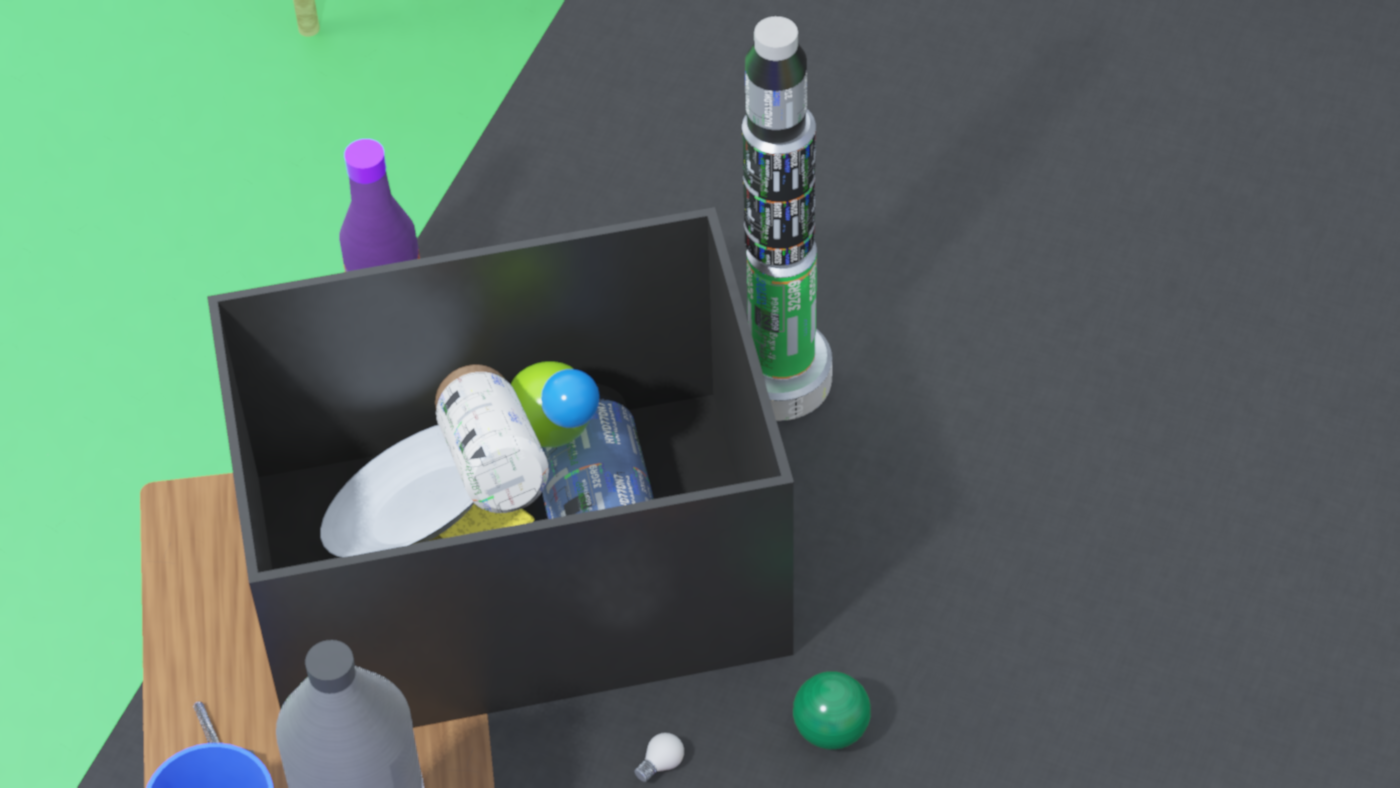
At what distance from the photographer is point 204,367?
3.685 meters

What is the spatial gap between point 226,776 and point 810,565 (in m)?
0.478

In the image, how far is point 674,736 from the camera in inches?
87.45

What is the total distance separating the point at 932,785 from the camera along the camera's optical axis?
87.27 inches

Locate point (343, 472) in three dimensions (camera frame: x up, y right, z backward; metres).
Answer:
(-0.062, -0.280, -2.398)

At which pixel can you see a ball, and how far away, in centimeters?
(570, 398), 222.5 centimeters

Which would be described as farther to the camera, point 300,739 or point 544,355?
point 544,355

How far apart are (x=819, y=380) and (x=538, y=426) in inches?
10.09

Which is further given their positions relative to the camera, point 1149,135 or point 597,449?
point 1149,135

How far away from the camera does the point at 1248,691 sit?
88.96 inches

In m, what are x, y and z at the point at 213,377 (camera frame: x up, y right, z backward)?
(0.020, -0.586, -3.675)

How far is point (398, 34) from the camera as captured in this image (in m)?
4.023

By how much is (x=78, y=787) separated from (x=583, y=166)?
0.701m

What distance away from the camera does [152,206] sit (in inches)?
151.44

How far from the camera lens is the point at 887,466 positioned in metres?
2.394

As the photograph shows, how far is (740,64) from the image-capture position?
2665 mm

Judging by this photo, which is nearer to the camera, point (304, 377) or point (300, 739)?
point (300, 739)

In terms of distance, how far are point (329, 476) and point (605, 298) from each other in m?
0.271
